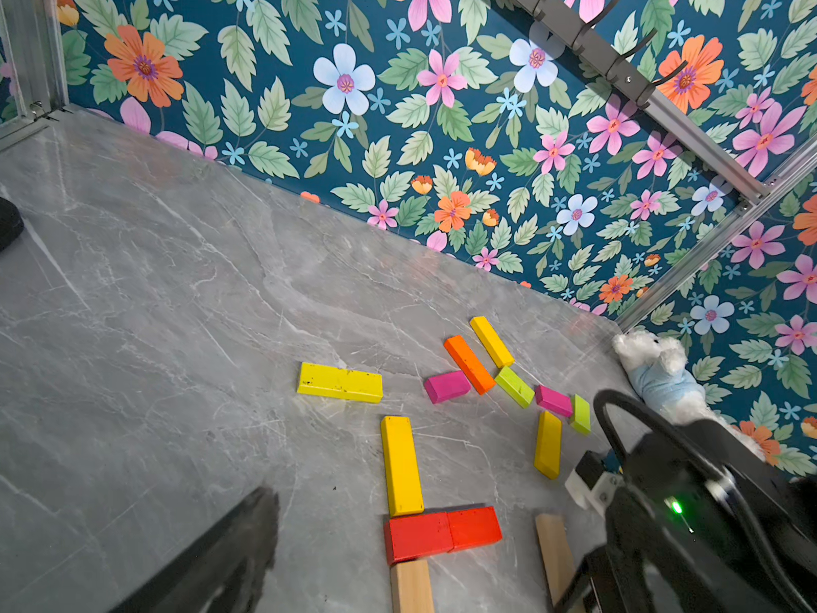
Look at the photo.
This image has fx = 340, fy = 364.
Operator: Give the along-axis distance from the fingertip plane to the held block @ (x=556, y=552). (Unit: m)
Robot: 0.152 m or so.
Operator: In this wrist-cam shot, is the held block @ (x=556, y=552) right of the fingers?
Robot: Yep
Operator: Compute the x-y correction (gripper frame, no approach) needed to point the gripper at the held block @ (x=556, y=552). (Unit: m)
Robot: Move 0.111 m to the right and 0.292 m down.
